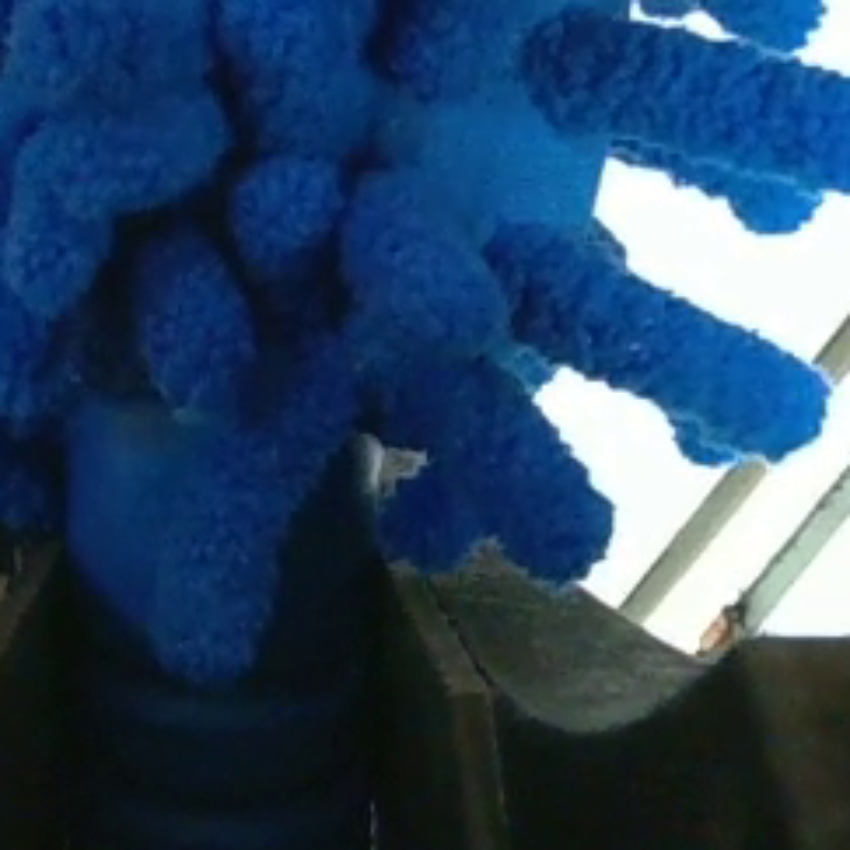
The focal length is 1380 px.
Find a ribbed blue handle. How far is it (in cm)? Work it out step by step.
Location: (222, 809)
Opposite edges: (77, 773), (364, 776)
Size in the image = √((364 − 77)² + (776 − 773)²) = 287 px
Physical size ≈ 2.1 cm
Distance = focal length × physical size / size in the image = 1380 × 2.1 / 287 = 10.1 cm
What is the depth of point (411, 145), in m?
0.09
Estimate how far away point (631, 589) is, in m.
0.25
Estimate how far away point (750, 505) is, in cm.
24.9
